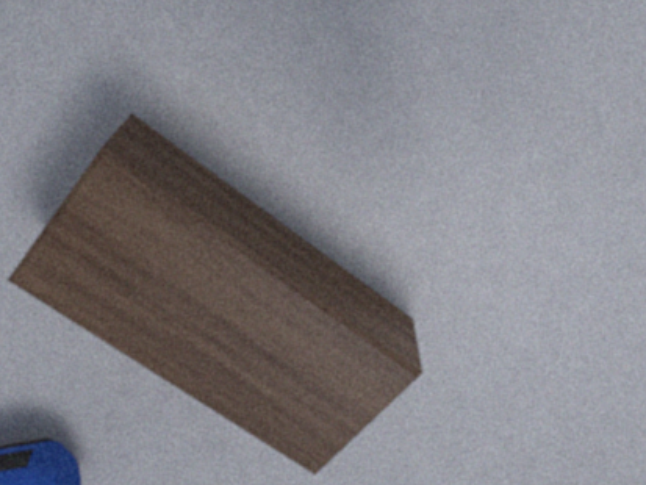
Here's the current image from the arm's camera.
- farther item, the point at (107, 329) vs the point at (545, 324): the point at (545, 324)
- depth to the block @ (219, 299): 14 cm
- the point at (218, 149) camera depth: 15 cm
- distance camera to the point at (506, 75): 14 cm
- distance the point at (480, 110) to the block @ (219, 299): 6 cm
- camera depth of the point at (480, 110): 14 cm
